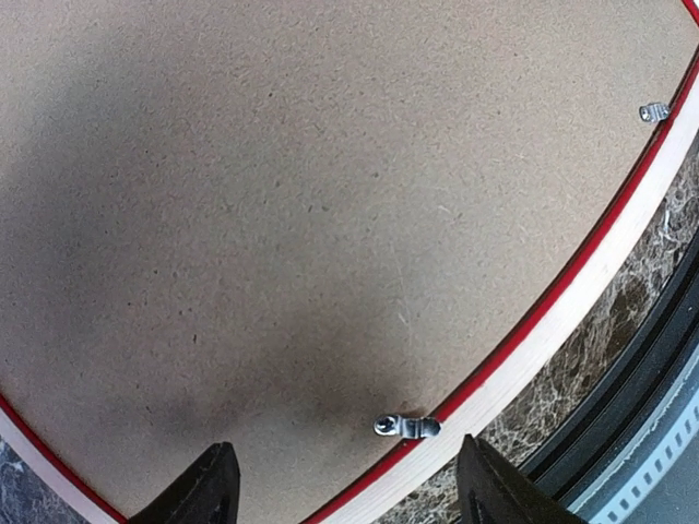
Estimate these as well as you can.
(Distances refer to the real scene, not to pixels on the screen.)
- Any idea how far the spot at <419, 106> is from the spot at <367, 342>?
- 7.9 cm
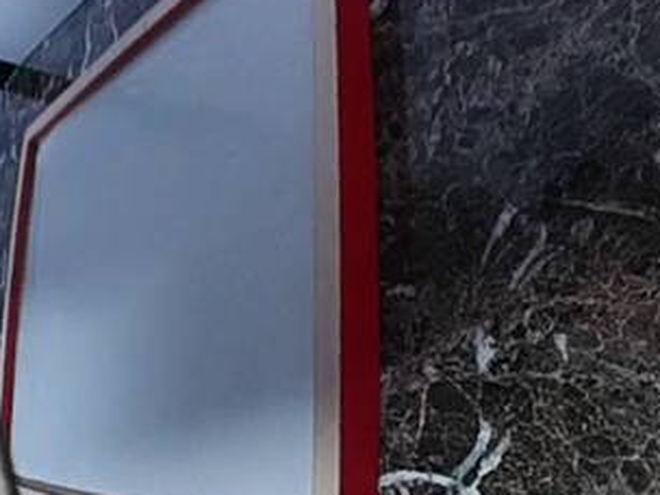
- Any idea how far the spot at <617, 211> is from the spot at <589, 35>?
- 6.2 cm
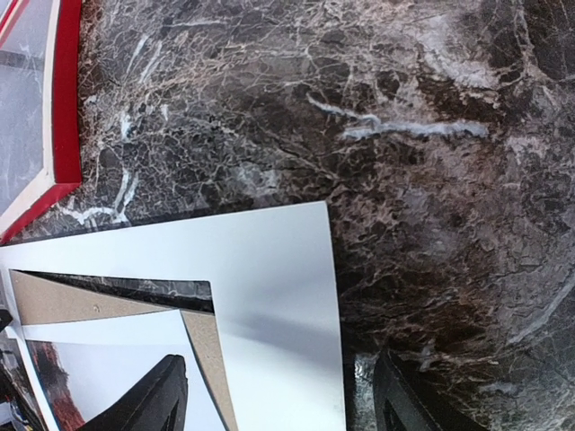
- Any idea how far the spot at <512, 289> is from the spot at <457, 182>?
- 3.9 cm
